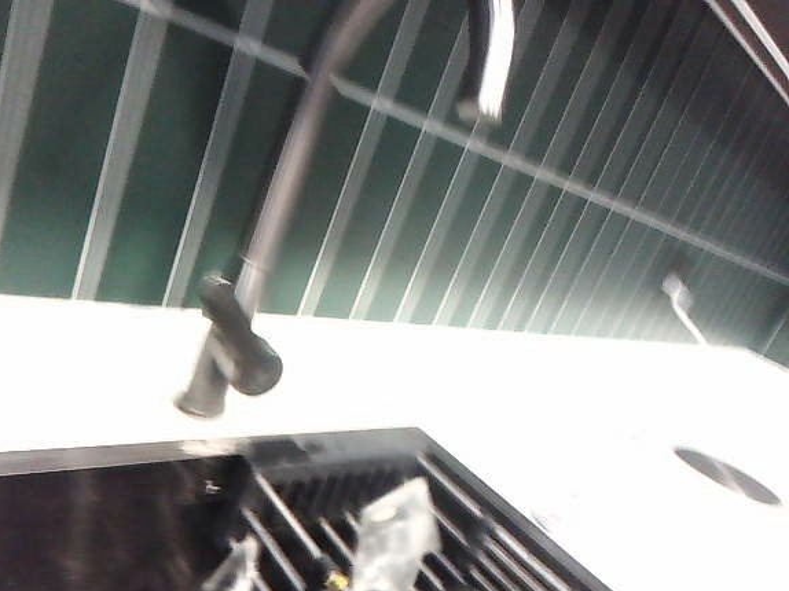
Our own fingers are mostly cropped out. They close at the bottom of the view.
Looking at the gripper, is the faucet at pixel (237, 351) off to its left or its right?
left
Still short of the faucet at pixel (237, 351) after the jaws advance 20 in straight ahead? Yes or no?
no
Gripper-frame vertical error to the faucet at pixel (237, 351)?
down 5.9 in
